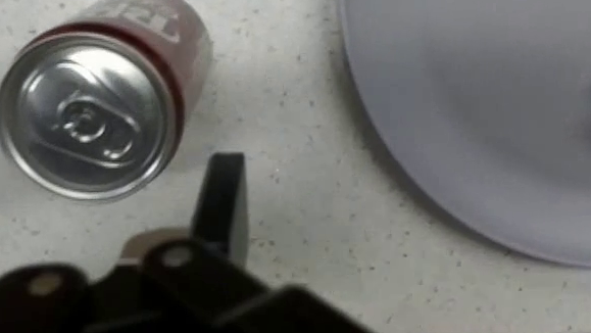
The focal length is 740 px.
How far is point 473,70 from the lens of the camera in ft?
1.060

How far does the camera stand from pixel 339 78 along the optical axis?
32.8 cm

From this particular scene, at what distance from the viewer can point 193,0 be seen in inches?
12.42

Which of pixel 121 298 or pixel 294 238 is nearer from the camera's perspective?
pixel 121 298

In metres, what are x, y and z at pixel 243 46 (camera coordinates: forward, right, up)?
(0.322, -0.023, 0.053)

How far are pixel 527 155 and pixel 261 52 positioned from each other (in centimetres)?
12.8

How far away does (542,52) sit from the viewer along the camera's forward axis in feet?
1.052

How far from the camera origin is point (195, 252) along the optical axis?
0.376ft

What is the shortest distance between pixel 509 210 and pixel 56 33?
216 millimetres

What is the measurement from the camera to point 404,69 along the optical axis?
0.320m

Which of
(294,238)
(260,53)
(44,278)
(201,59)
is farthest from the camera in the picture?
(294,238)

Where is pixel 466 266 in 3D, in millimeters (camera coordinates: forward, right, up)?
(359, 82, -47)

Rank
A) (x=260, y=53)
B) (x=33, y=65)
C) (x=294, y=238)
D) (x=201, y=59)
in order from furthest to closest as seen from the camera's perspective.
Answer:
1. (x=294, y=238)
2. (x=260, y=53)
3. (x=201, y=59)
4. (x=33, y=65)

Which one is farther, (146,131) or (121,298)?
(146,131)

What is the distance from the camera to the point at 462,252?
357 millimetres

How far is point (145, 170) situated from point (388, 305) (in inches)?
6.88

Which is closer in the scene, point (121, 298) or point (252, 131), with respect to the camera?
point (121, 298)

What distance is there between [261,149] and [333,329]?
25.0cm

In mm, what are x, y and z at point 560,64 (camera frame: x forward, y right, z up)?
(322, 116, 45)

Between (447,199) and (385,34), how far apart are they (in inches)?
3.14

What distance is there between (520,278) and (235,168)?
247 mm

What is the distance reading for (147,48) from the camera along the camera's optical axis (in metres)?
0.224

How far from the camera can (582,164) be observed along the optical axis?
338 mm
